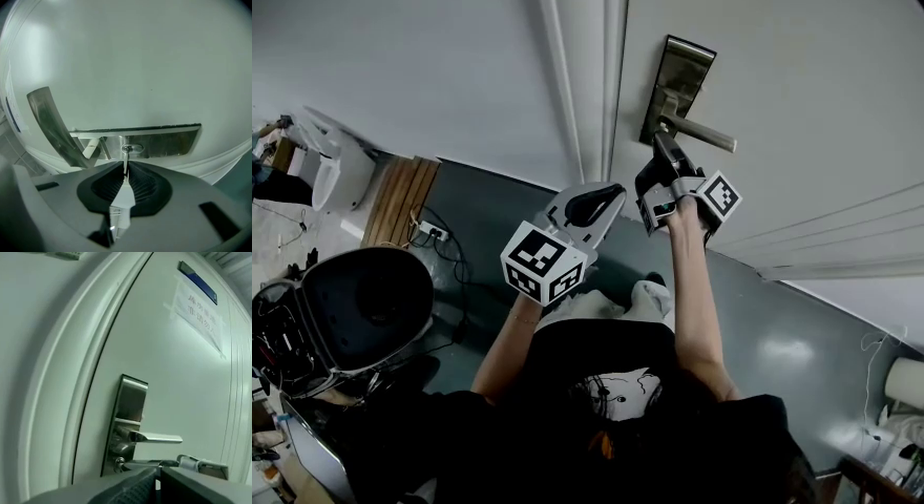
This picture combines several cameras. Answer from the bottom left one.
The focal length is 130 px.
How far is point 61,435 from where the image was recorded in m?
0.226

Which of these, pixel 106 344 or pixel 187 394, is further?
pixel 187 394

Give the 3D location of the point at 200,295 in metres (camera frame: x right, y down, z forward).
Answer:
(0.322, -0.413, 0.501)

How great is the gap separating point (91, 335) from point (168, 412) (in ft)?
0.893

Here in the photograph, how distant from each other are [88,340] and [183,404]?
305 mm

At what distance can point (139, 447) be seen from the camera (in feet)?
0.899

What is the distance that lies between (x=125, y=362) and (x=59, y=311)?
18.3cm

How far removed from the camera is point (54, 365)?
24.1 centimetres

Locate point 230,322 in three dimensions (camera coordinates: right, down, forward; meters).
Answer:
(0.597, -0.377, 0.591)

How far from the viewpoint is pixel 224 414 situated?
415 mm

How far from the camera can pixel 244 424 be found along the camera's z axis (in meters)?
0.483

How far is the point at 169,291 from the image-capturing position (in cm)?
42.1

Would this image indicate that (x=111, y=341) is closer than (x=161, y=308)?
Yes

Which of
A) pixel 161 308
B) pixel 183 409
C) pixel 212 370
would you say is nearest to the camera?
pixel 183 409

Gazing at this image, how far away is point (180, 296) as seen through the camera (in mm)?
438

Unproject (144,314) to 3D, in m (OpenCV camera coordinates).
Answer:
(0.047, -0.186, 0.358)

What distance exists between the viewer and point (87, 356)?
27.9cm

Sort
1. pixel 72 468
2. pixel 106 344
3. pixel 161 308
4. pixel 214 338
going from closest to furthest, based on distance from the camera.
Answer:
1. pixel 72 468
2. pixel 106 344
3. pixel 161 308
4. pixel 214 338

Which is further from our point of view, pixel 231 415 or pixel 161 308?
pixel 231 415

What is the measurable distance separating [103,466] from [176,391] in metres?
0.273

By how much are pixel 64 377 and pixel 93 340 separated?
0.340ft

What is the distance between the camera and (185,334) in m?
0.403

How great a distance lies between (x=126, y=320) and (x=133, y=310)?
0.041 m
